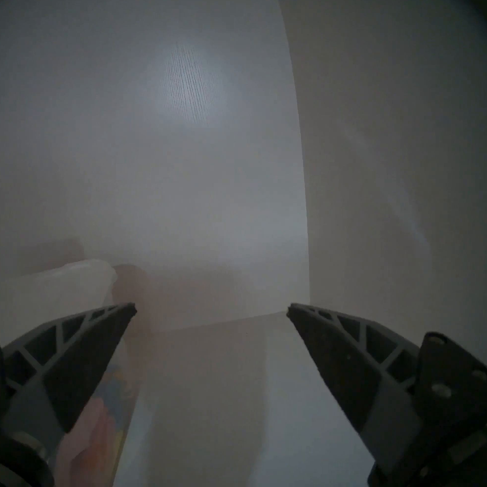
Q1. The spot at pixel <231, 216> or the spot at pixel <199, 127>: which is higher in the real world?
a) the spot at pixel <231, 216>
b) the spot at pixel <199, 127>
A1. b) the spot at pixel <199, 127>

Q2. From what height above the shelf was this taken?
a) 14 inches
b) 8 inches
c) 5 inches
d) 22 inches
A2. a) 14 inches

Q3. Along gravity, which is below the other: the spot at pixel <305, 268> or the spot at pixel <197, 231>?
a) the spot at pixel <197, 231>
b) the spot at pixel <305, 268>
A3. b) the spot at pixel <305, 268>

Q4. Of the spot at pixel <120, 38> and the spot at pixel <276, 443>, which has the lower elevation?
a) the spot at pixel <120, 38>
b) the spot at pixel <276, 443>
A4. b) the spot at pixel <276, 443>

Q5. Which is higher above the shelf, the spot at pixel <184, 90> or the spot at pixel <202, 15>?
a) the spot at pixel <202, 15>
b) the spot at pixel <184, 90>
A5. a) the spot at pixel <202, 15>

